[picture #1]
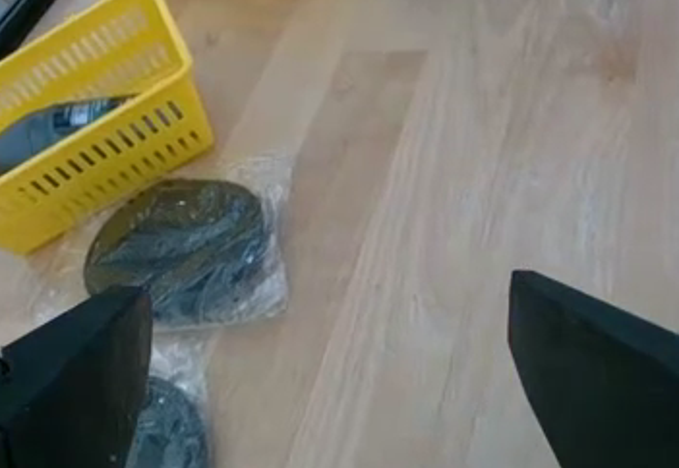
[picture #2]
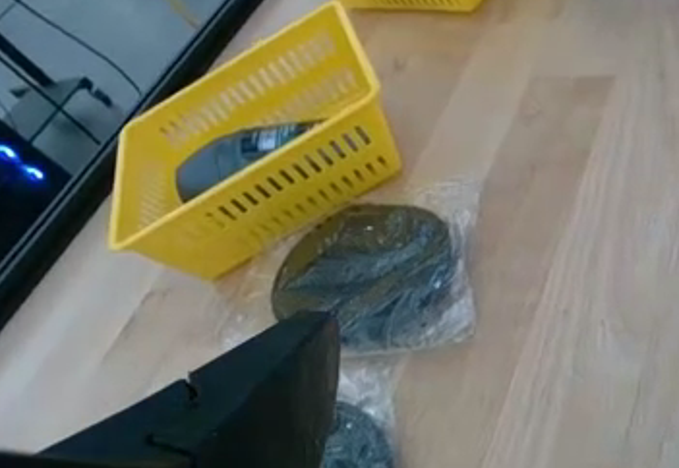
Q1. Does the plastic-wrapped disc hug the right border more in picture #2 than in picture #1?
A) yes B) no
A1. A) yes

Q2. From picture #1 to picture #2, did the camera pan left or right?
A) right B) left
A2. B) left

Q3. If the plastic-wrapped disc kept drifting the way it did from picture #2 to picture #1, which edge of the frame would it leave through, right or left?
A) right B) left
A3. B) left

